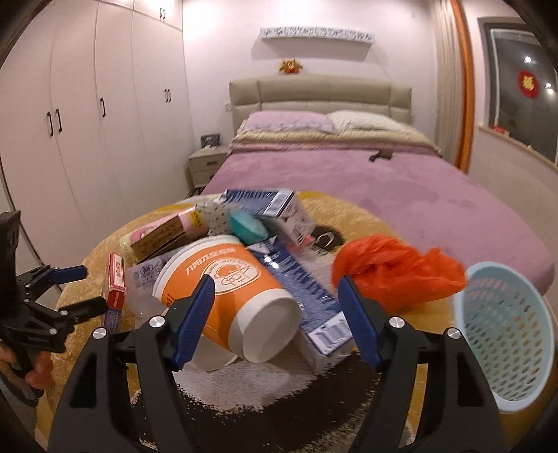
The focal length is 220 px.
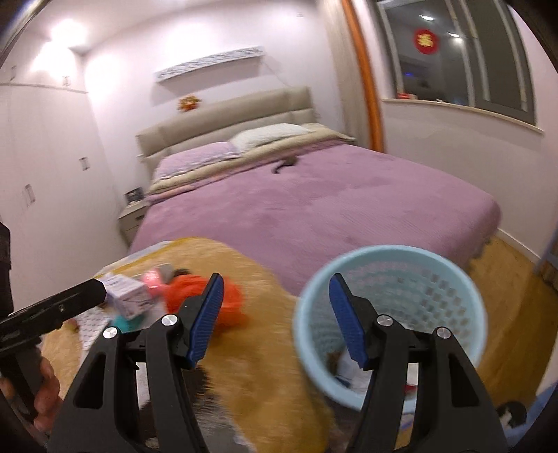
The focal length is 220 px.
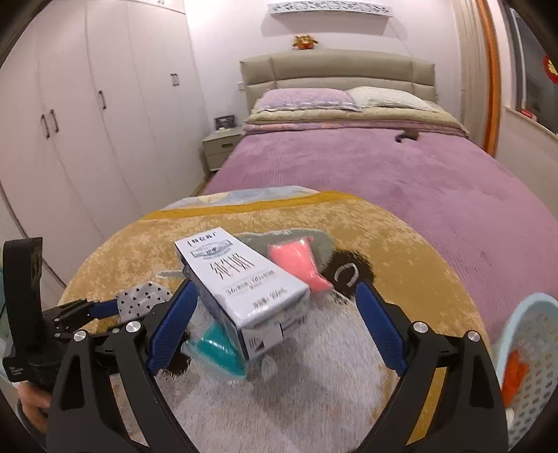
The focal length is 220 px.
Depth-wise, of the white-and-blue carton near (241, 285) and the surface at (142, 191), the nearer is the white-and-blue carton near (241, 285).
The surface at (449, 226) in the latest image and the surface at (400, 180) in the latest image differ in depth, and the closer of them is the surface at (449, 226) in the latest image.
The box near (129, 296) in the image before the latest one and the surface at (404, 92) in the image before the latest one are 241.4 cm apart.
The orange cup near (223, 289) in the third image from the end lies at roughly 13.1 cm from the camera.
